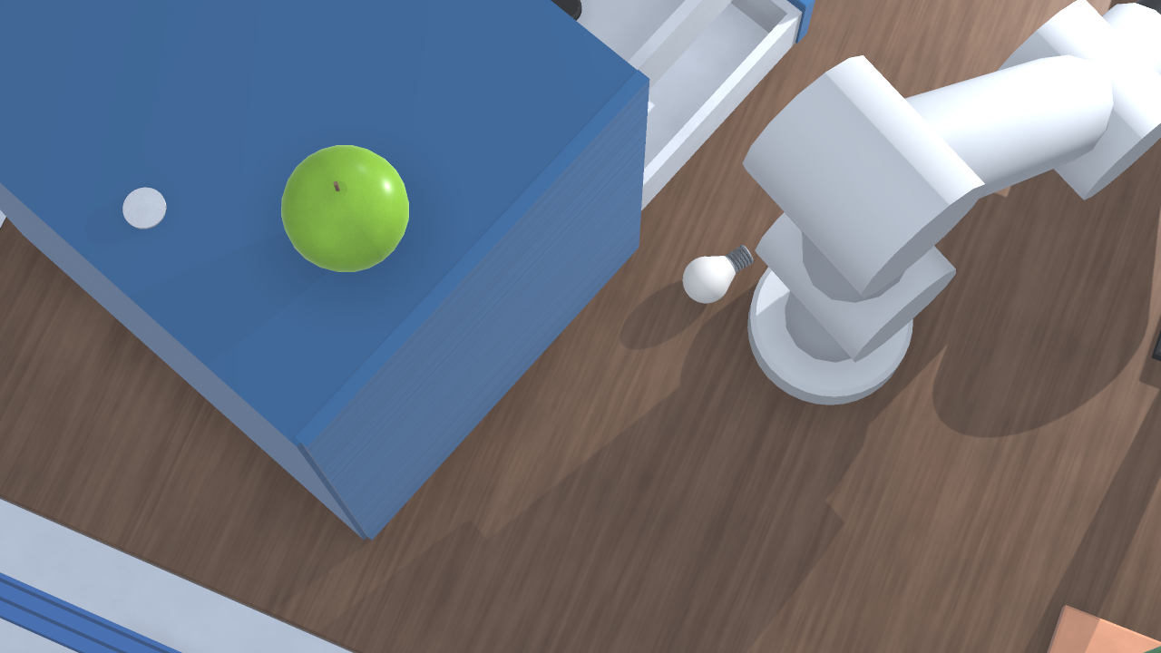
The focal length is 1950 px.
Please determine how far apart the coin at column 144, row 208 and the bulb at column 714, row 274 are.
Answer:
0.47 m
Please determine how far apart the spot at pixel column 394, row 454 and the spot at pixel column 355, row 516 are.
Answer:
0.06 m
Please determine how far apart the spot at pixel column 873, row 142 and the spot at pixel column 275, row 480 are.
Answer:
0.60 m
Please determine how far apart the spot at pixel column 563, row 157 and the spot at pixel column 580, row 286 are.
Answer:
0.27 m
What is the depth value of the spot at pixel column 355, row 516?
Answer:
1.35 m
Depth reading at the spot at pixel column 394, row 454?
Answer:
1.31 m
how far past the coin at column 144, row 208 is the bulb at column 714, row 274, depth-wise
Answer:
0.30 m
